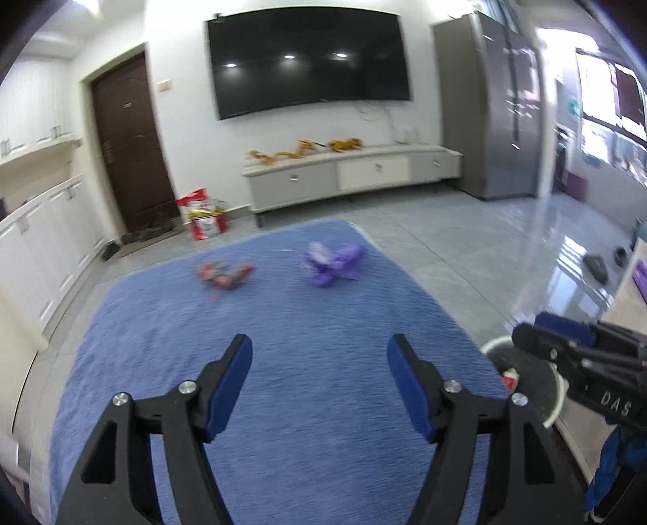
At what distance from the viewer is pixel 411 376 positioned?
0.081 metres

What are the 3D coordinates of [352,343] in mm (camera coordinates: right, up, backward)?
(36, -79, -263)

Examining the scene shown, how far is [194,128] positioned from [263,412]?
1.916 m

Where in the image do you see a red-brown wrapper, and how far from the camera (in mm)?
[225,275], 368 mm

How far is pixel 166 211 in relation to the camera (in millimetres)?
2163

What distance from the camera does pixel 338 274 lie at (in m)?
0.340

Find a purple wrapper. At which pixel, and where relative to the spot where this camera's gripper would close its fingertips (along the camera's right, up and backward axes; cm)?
(336,265), offset (2.2, 4.4, -20.0)

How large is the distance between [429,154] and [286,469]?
2139 mm

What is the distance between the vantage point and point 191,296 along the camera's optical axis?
1.202ft

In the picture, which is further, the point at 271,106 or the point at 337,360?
the point at 271,106

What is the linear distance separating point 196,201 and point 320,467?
1.799 metres

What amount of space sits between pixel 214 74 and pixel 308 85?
2.259 ft

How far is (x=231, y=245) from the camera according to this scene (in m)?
0.481

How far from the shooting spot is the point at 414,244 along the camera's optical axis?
50.49 inches

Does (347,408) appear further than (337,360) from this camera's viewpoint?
No

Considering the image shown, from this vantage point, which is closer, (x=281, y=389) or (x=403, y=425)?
(x=403, y=425)

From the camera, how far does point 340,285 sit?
13.48 inches

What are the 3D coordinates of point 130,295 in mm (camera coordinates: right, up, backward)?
(-382, -47, -393)

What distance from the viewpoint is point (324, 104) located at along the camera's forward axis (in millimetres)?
1579

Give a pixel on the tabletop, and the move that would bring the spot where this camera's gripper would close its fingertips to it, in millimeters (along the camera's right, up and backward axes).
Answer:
(283, 404), offset (-35, -93, -83)
